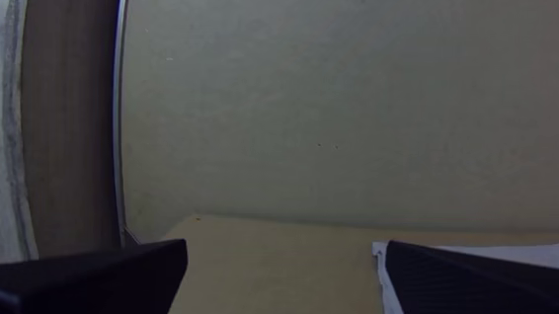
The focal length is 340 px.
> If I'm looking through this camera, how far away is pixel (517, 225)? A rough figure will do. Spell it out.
fifty-three centimetres
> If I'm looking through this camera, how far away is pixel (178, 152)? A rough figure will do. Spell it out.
sixty-one centimetres
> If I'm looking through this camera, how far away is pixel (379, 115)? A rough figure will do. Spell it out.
fifty-five centimetres
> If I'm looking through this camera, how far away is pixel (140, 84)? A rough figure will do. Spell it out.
fifty-nine centimetres
